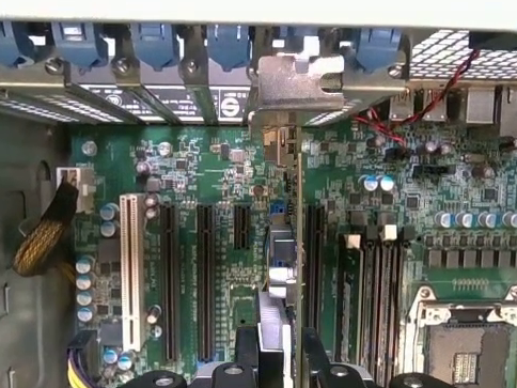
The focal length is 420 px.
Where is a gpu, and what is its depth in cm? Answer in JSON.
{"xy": [277, 272], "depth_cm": 14.7}
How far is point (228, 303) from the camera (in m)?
0.243
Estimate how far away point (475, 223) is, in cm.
24.3
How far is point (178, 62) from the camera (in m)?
0.121
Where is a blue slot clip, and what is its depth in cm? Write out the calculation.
Pixel: (161, 43)
Edges: (135, 48), (176, 42)
Apparent size = √((176 - 135)² + (48 - 42)²) = 41 px
Physical size ≈ 1.1 cm
Distance = focal length × physical size / apparent size = 420 × 1.1 / 41 = 11.3 cm
